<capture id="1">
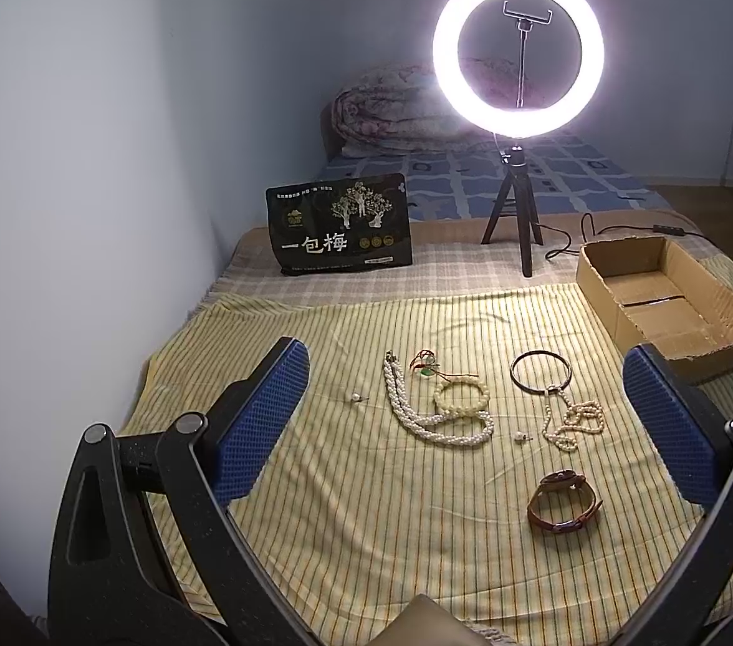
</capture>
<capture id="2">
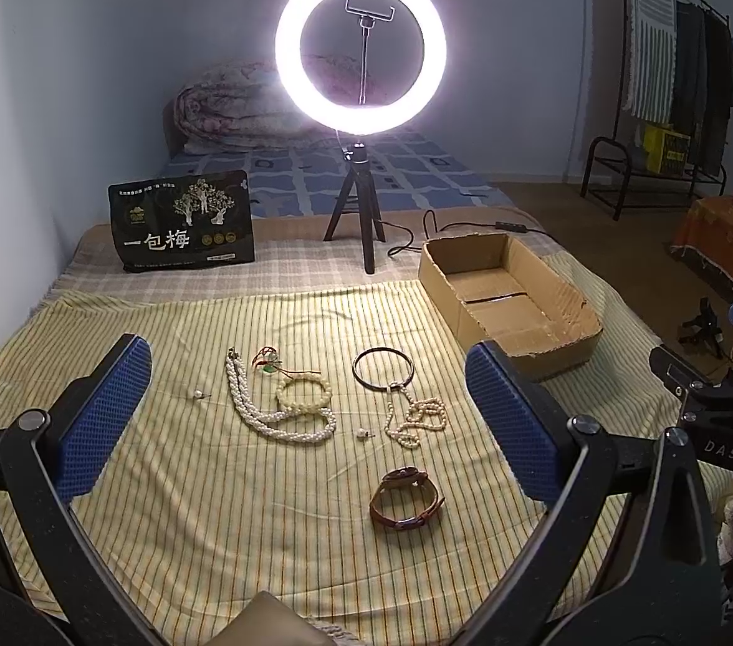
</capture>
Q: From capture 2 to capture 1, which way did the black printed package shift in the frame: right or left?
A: Right
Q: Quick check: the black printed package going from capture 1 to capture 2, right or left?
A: Left
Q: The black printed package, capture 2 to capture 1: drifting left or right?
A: Right
